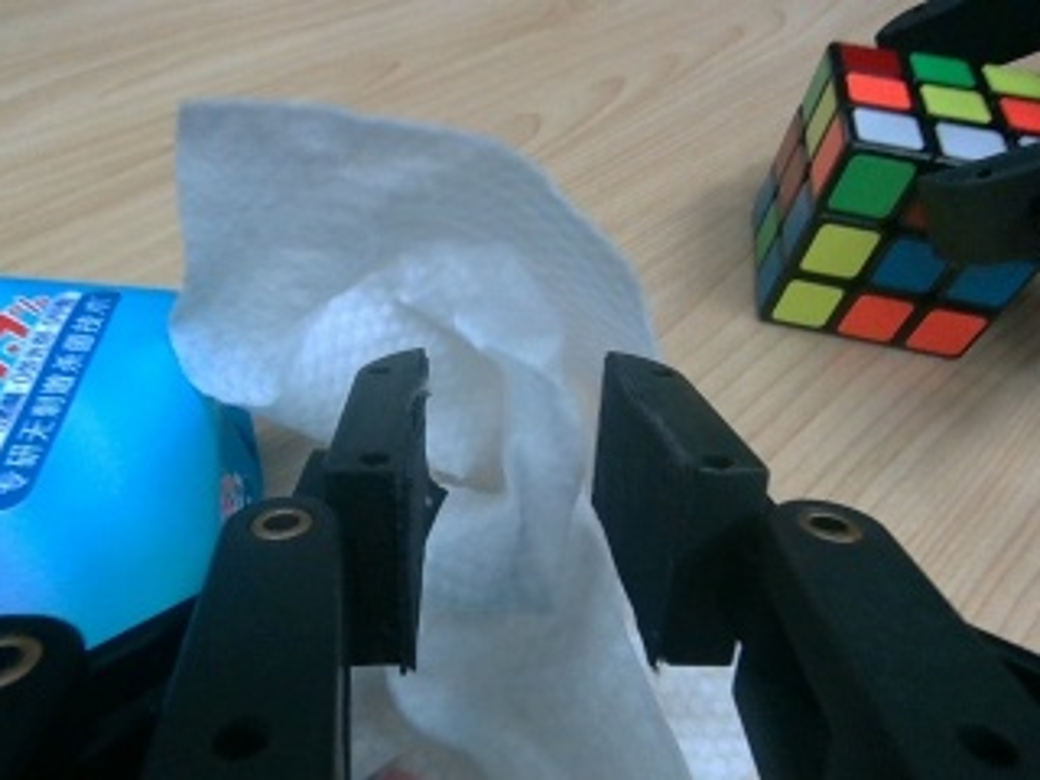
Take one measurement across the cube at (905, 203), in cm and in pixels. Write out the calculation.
Physical size ≈ 7.6 cm
Opposite edges: (882, 339), (931, 54)
Size in pixels = √((931 − 882)² + (339 − 54)²) = 289 px
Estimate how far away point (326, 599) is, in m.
0.061
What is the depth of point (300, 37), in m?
0.301
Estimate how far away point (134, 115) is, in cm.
25.6
